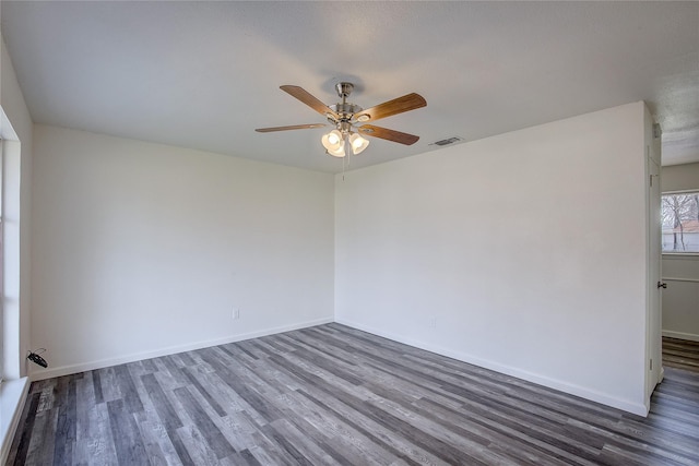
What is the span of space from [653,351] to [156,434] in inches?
166

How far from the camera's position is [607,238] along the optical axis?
2.83 m

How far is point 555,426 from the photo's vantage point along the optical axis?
2.49 metres

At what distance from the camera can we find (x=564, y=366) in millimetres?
3061

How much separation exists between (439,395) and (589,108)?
2.85 metres

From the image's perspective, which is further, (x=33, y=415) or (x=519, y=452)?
(x=33, y=415)

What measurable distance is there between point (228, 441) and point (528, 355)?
284cm

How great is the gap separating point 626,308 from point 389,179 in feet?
9.99

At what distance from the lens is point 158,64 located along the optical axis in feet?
7.02

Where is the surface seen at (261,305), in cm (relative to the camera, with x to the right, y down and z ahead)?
(-129, 106, 480)

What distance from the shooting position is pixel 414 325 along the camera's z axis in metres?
4.39

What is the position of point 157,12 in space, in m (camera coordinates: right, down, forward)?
(-0.96, -1.11, 1.65)

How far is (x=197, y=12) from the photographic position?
5.39 feet

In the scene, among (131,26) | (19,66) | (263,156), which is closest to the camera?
(131,26)

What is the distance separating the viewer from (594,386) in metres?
2.88

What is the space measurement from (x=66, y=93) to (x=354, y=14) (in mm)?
2426

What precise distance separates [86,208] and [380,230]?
3.58 meters

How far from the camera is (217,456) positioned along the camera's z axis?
2129 mm

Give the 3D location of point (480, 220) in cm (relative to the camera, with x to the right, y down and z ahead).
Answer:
(149, -14, 374)

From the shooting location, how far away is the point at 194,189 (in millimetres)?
4211

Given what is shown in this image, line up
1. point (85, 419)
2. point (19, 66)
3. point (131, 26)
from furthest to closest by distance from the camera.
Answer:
point (85, 419) > point (19, 66) > point (131, 26)

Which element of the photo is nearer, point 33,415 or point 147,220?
point 33,415

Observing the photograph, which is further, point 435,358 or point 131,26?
point 435,358
